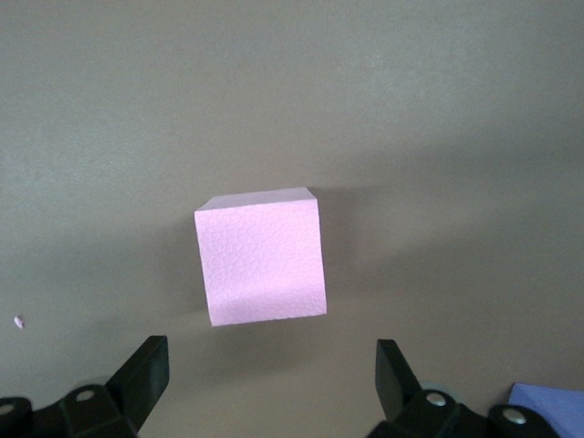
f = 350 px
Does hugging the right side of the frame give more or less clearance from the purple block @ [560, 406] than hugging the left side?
Less.
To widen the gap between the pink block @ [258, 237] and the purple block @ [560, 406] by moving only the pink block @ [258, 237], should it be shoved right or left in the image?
Left.
